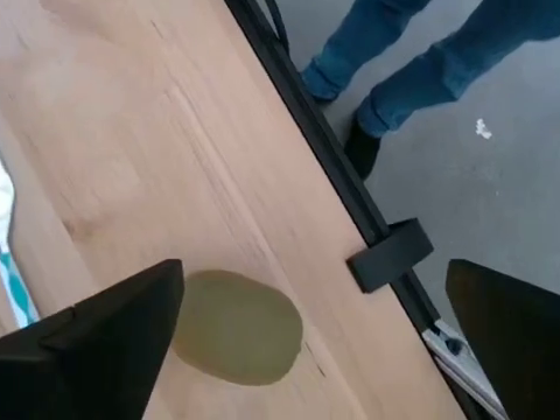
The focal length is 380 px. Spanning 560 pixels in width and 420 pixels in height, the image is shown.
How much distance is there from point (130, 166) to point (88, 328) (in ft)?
0.54

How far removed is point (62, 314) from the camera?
0.07 metres

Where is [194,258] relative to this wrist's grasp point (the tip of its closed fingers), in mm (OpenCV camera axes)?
(-60, 7, 105)

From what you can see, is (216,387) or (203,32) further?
(203,32)

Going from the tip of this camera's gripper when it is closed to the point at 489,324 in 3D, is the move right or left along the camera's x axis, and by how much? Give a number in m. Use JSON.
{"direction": "right", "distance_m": 0.038}

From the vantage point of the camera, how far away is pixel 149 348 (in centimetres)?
8.6

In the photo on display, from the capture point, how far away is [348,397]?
8.72 inches

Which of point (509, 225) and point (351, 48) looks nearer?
point (351, 48)

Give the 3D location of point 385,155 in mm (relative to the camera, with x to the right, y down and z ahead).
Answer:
(333, -171, 1190)

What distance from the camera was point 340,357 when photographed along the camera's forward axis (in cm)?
22.5

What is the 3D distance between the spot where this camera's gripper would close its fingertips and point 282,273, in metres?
0.12

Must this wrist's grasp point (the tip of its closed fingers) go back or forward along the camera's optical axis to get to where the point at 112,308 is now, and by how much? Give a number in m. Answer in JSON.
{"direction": "back", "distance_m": 0.035}

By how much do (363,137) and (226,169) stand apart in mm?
985

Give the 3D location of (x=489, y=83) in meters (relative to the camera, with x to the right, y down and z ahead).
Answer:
(0.763, -0.461, 1.360)

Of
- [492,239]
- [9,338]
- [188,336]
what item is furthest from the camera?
[492,239]

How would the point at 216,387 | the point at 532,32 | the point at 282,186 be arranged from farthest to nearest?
the point at 532,32 → the point at 282,186 → the point at 216,387

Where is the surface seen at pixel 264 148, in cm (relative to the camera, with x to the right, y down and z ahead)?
(-1.0, -3.9, 23.9)

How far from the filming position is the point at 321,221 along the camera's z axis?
0.24 meters

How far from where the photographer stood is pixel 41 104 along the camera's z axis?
210 millimetres

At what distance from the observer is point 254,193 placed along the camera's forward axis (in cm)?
23.1

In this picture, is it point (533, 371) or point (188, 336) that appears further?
point (188, 336)

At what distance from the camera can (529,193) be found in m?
1.32

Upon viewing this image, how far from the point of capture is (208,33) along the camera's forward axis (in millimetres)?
244

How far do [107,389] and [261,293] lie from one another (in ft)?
0.37

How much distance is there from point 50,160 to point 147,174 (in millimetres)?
51

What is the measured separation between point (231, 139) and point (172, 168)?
41 millimetres

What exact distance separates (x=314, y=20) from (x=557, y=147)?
1015 mm
